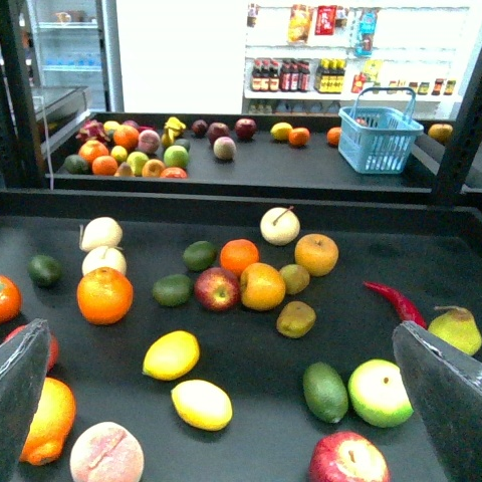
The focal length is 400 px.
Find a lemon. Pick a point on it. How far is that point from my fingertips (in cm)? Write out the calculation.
Where the fingertips would meet: pixel (217, 335), depth ~ 10.0 cm
Lemon: pixel (173, 355), depth ~ 59.0 cm
Forward = object depth - fingertip depth = 59.0 - 10.0 = 49.0 cm
Right of the fingertips ~ -2.7 cm
Down from the fingertips ~ 14.0 cm
Distance = sqrt(forward**2 + right**2 + down**2) = sqrt(49.0**2 + (-2.7)**2 + 14.0**2) = 51.0 cm
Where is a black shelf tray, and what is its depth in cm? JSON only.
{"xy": [383, 245], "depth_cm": 92.8}
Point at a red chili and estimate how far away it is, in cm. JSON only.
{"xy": [408, 311], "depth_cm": 69.2}
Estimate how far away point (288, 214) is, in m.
0.933
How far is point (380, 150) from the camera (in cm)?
133.3
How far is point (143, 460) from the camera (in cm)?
46.4
